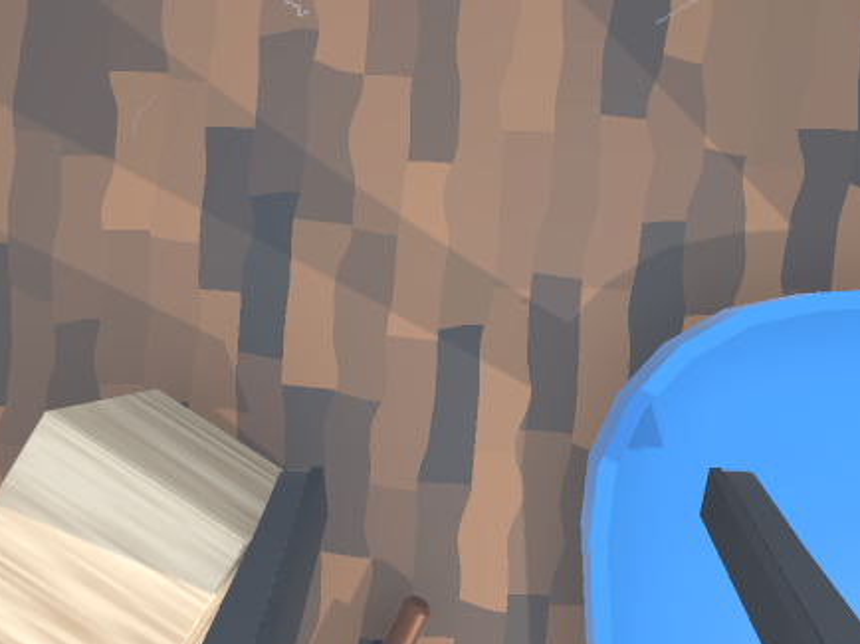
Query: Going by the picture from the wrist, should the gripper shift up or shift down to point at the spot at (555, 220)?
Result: Up.
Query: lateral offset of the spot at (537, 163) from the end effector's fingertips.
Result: Right 0.005 m.
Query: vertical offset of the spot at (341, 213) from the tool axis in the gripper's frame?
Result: Up 0.036 m.
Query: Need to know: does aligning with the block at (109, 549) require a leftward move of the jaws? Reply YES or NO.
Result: YES.
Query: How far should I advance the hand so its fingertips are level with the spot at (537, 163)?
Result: 0.037 m.
